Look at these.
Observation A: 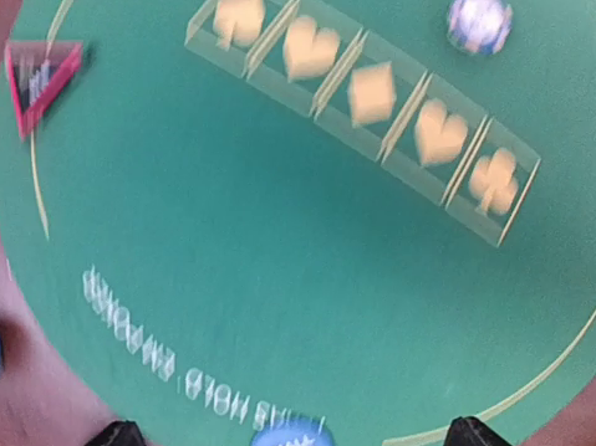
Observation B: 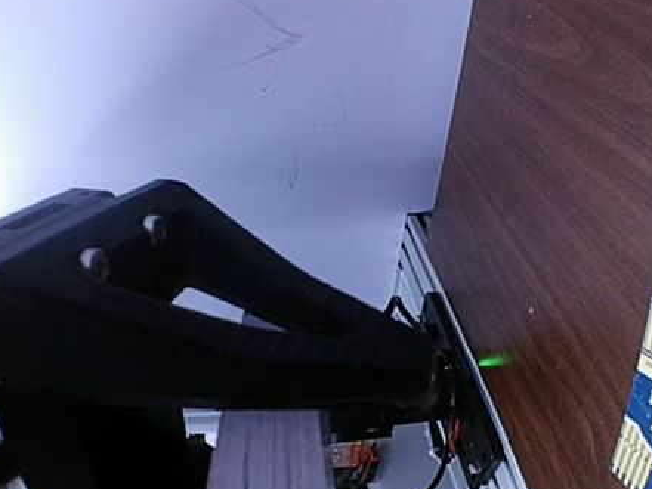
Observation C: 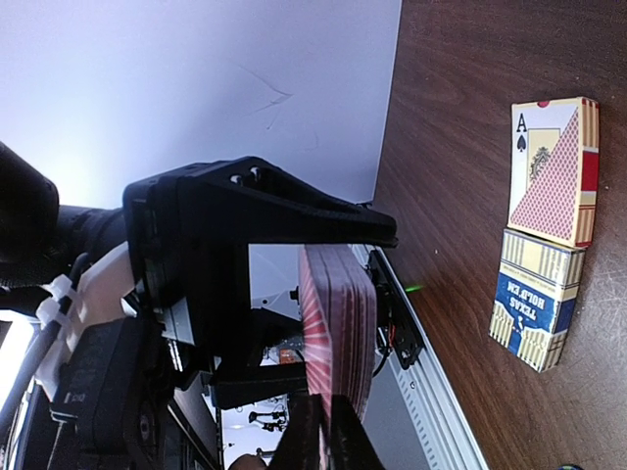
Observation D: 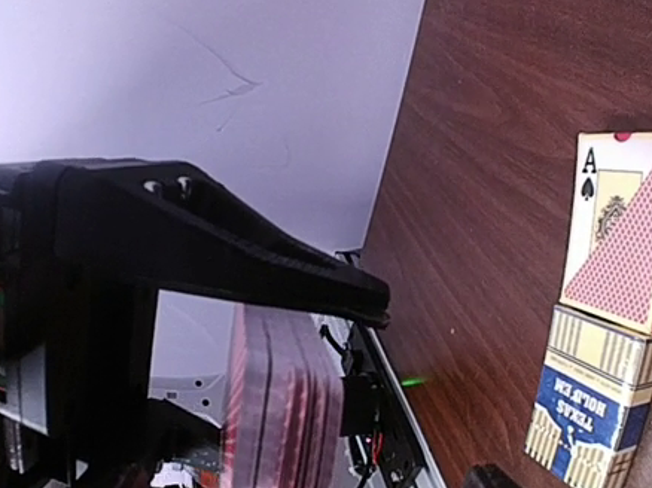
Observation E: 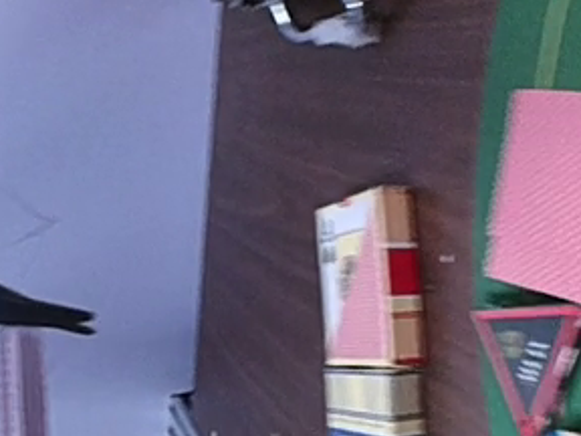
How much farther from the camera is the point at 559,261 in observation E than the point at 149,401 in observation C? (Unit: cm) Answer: 17.1 centimetres.
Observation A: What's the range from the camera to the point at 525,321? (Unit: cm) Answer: 23.2 centimetres.
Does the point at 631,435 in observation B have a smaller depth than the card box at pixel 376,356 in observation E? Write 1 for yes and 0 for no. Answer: 1
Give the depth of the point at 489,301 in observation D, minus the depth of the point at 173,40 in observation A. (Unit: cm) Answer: 12.7 centimetres.
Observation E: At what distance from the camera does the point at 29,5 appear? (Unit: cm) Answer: 59.5 centimetres.
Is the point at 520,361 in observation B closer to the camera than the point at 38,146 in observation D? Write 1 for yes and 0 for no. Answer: 1
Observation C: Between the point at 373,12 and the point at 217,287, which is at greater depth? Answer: The point at 373,12.
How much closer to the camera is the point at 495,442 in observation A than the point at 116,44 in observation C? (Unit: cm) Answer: 30.4 centimetres.
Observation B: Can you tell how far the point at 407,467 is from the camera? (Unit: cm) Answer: 61.0 centimetres.
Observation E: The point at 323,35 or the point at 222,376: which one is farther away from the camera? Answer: The point at 222,376.
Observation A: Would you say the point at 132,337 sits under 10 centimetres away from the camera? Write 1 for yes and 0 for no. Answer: 0
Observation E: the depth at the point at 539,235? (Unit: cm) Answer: 25.8 centimetres.
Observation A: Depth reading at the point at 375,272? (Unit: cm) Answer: 22.7 centimetres.
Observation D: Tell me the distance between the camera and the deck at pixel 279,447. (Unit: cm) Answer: 8.6 centimetres.
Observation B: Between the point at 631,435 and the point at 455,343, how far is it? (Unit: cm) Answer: 26.6 centimetres.
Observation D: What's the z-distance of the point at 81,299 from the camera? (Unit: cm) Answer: 11.4 centimetres.
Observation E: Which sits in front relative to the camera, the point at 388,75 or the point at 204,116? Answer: The point at 388,75.
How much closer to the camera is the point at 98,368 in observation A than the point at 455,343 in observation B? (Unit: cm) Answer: 23.4 centimetres.
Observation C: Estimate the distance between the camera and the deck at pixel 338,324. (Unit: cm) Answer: 8.8 centimetres.
